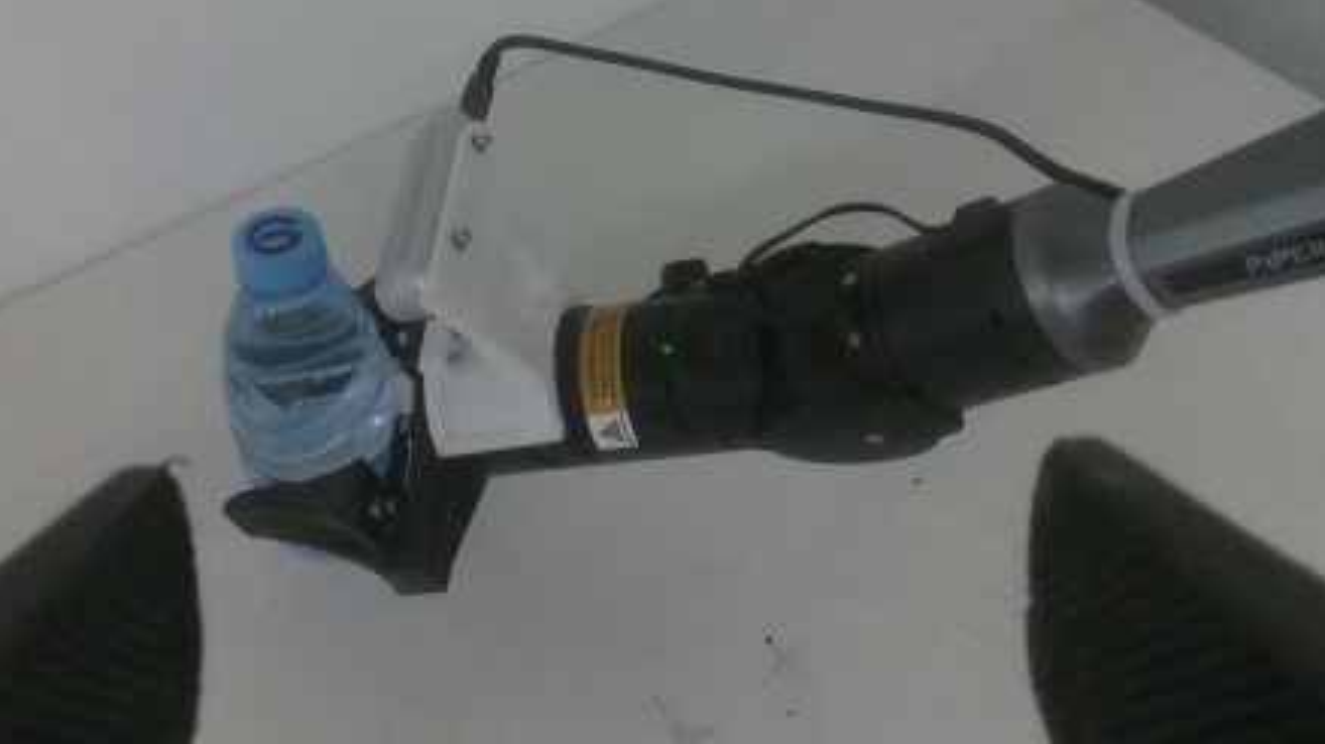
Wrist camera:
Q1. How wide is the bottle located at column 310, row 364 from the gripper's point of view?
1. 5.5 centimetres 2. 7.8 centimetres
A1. 1. 5.5 centimetres

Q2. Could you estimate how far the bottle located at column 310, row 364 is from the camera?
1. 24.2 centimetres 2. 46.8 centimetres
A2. 2. 46.8 centimetres

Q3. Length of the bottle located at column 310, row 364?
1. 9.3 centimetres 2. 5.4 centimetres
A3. 1. 9.3 centimetres

